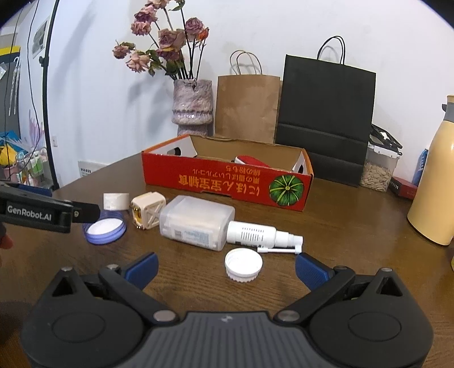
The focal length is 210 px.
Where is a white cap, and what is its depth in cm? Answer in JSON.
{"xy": [243, 262], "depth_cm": 22.0}
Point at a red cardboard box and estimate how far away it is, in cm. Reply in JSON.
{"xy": [197, 164], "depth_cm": 36.7}
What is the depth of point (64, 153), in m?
1.139
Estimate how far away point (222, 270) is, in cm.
22.8
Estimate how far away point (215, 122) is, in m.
0.654
